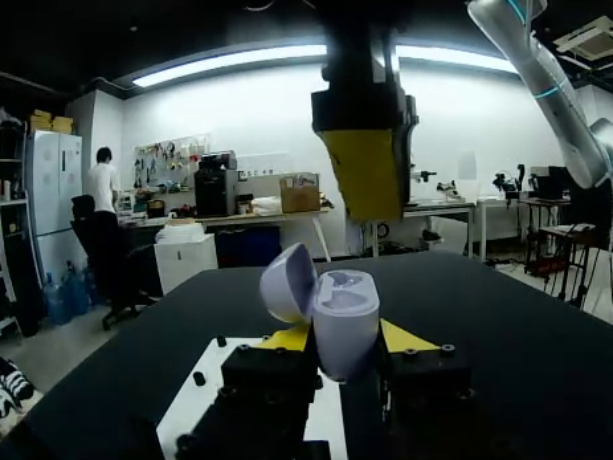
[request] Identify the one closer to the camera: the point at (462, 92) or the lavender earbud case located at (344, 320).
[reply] The lavender earbud case located at (344, 320)
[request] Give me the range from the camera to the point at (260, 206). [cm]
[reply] 265 centimeters
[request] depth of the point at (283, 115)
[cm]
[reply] 304 centimeters
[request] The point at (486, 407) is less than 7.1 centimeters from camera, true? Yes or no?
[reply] No
